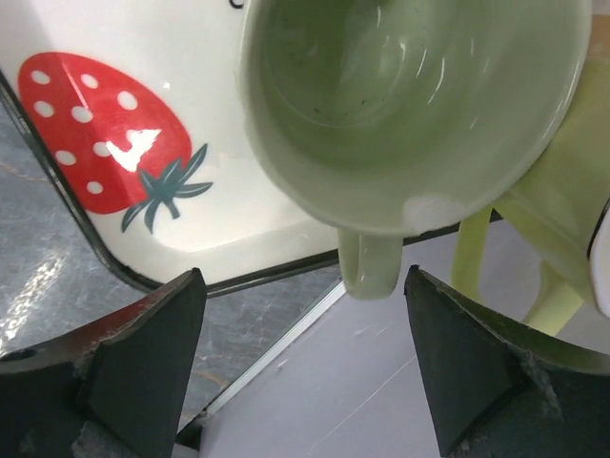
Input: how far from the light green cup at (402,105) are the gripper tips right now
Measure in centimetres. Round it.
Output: 9 centimetres.
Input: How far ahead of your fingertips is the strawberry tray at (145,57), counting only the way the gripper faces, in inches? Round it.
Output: 3 inches.
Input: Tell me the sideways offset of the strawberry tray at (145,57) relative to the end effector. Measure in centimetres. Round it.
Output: 7 centimetres to the left.
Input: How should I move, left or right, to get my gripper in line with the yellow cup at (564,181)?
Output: Right.
